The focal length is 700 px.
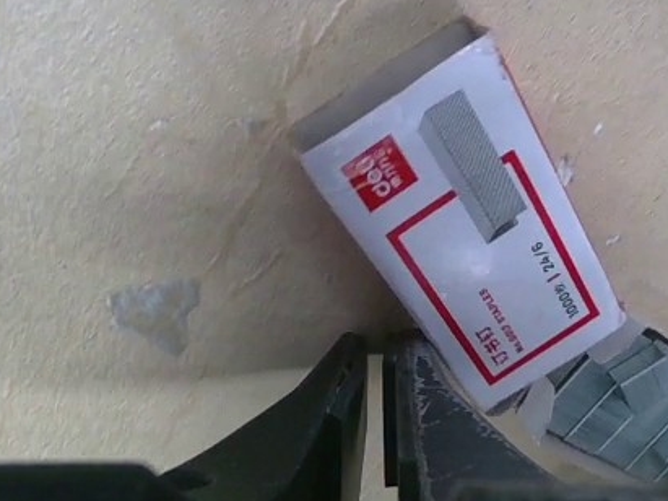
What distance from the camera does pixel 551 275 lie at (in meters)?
0.130

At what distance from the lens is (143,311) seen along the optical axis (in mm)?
139

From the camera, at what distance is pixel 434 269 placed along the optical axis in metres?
0.125

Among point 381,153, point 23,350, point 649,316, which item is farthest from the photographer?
point 649,316

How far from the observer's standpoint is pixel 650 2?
126 millimetres

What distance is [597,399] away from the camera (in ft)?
0.558

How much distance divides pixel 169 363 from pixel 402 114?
0.236 feet

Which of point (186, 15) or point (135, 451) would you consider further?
point (135, 451)

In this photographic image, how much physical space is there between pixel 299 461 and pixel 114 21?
2.93 inches

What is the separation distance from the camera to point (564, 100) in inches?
5.23

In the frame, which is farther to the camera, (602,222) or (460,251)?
(602,222)

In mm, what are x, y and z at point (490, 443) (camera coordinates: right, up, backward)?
(19, -24, -85)

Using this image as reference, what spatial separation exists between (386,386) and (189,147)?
6.0 centimetres

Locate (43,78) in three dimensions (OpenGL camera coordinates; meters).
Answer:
(-0.045, 0.027, -0.116)

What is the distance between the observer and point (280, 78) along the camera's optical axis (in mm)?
122

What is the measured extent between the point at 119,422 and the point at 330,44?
3.48 inches

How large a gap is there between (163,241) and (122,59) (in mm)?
34

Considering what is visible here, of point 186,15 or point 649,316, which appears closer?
point 186,15

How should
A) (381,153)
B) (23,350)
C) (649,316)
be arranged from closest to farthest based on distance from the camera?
1. (381,153)
2. (23,350)
3. (649,316)

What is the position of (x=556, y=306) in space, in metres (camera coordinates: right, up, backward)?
(0.044, -0.011, -0.133)

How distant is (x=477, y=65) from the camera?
0.107m

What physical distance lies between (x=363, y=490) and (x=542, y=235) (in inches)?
3.42

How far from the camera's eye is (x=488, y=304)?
13.0 centimetres
